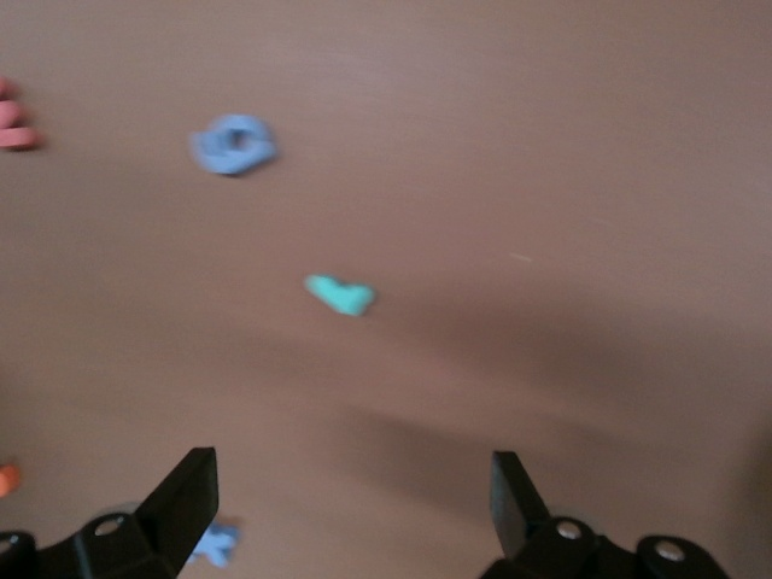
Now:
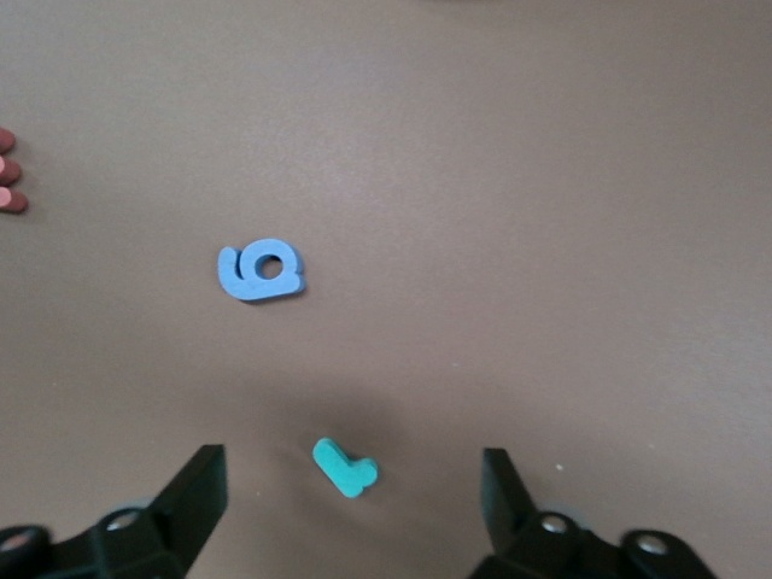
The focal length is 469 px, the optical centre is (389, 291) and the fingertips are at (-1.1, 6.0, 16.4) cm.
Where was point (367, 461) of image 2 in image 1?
[362, 285]
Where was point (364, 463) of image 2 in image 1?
[359, 286]
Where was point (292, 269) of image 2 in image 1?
[263, 138]
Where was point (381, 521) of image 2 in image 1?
[384, 333]
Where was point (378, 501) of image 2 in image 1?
[378, 317]
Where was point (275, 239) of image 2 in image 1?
[239, 116]
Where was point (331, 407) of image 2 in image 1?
[316, 246]
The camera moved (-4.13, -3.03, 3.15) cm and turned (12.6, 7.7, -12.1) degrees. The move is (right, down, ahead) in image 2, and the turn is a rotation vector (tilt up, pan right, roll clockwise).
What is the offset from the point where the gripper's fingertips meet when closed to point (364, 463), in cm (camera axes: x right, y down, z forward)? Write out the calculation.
Match in image 1: (359, 286)
Lens distortion: small
Without the rotation = (359, 286) rotated by (-12.6, -7.7, 12.1) degrees = (284, 377)
Disparity in y = 377 - 463 = -86 px
Pixels from centre = 377 - 291 = 86 px
Depth = (focal length × move down - pixels from centre × move ahead) / disparity = (469 × (-3.03) - 86 × 3.15) / (-86) = (-1421.07 - 270.9) / (-86) = -1691.97 / (-86) = 19.7 cm
Right of the camera = (x - centre x) × depth / focal length = (364 - 389) × 19.7 / 469 = -1.1 cm
Down from the camera = (y - centre y) × depth / focal length = (463 - 291) × 19.7 / 469 = 7.2 cm
From the fingertips = (right, down, depth) - fingertips = (-1.1, 7.2, 19.7) - (-1.1, 6.0, 16.4) = (0.0, 1.2, 3.3) cm
Between the fingers? no
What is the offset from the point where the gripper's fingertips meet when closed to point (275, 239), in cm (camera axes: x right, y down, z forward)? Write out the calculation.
Match in image 1: (239, 116)
Lens distortion: small
Without the rotation = (239, 116) rotated by (-12.6, -7.7, 12.1) degrees = (208, 187)
Disparity in x = 208 - 275 = -67 px
Pixels from centre = 208 - 389 = -181 px
Depth = (focal length × move right - pixels from centre × move ahead) / disparity = (469 × (-4.13) - (-181) × 3.15) / (-67) = (-1936.97 - (-570.15)) / (-67) = -1366.82 / (-67) = 20.4 cm
Right of the camera = (x - centre x) × depth / focal length = (275 - 389) × 20.4 / 469 = -5.0 cm
Down from the camera = (y - centre y) × depth / focal length = (239 - 291) × 20.4 / 469 = -2.3 cm
From the fingertips = (right, down, depth) - fingertips = (-5.0, -2.3, 20.4) - (-1.1, 6.0, 16.4) = (-3.9, -8.3, 4.0) cm
Between the fingers? no
